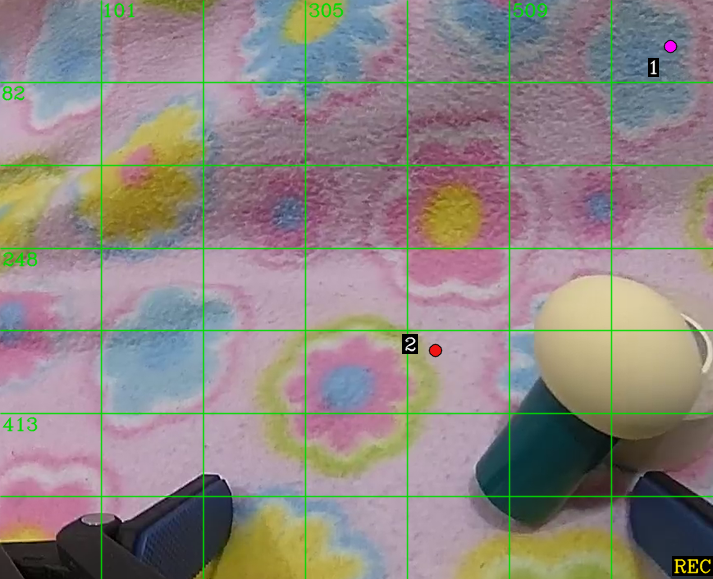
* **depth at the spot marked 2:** 183mm
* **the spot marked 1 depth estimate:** 195mm
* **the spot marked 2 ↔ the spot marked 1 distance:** 145mm
